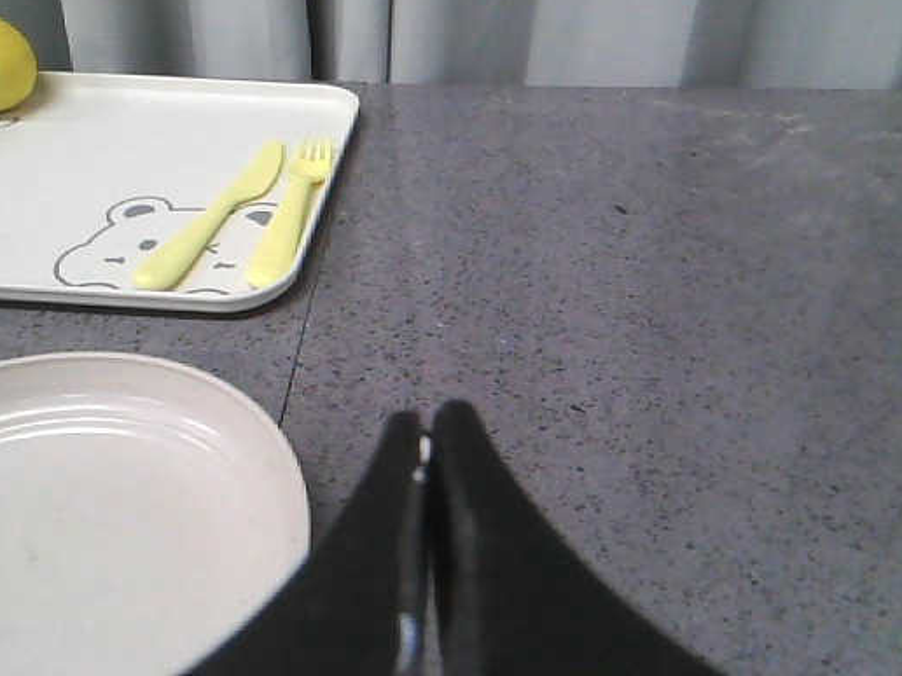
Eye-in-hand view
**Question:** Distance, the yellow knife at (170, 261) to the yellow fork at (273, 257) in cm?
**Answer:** 5.2 centimeters.

